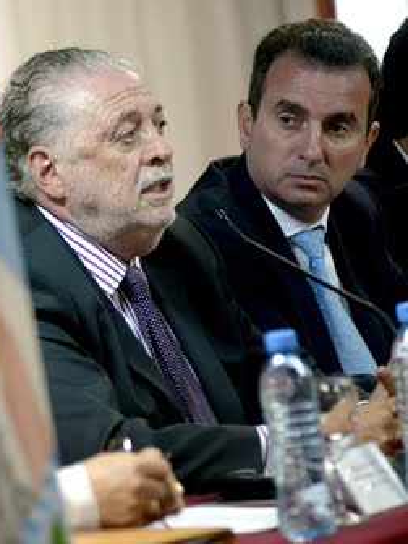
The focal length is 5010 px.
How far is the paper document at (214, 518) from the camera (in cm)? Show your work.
Endpoints: (153, 523), (278, 523)
True size ≈ 12.7 cm
Apparent size = 278 - 153 = 125 px
Distance from the camera = focal length * true size / apparent size = 5010 * 12.7 / 125 = 509.0 cm
